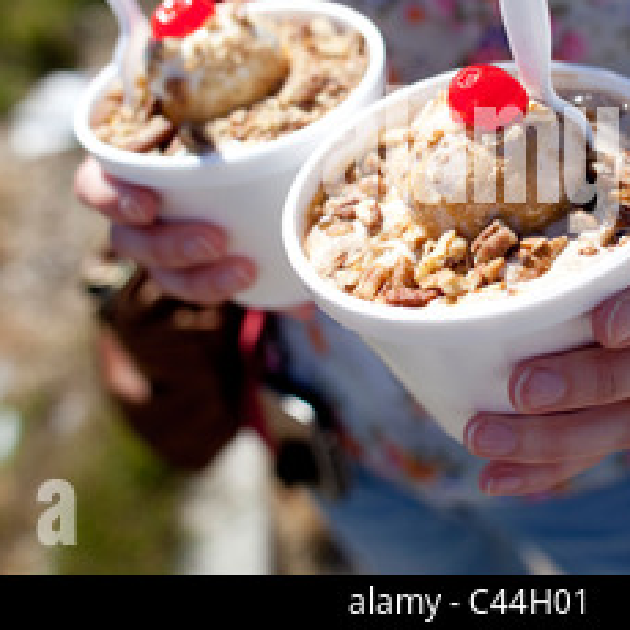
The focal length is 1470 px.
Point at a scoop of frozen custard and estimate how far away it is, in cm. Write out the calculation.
Position in the image: (494, 171)
Opposite edges: (406, 171), (587, 168)
Apparent size = √((587 − 406)² + (171 − 168)²) = 181 px
Real size ≈ 5.2 cm
Depth = focal length × real size / apparent size = 1470 × 5.2 / 181 = 42.2 cm
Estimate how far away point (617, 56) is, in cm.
53.1
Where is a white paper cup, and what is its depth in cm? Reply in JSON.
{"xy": [486, 327], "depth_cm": 40.3}
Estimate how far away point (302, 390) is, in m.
0.615
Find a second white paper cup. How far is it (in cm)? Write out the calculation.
Position in the image: (242, 168)
Opposite edges: (162, 217), (379, 34)
Apparent size = √((379 − 162)² + (217 − 34)²) = 284 px
Real size ≈ 9.3 cm
Depth = focal length × real size / apparent size = 1470 × 9.3 / 284 = 48.1 cm
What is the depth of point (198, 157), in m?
0.478
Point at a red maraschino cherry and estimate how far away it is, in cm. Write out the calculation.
Position in the image: (486, 97)
Opposite edges: (450, 89), (524, 105)
Apparent size = √((524 − 450)² + (105 − 89)²) = 76 px
Real size ≈ 2.1 cm
Depth = focal length × real size / apparent size = 1470 × 2.1 / 76 = 40.6 cm
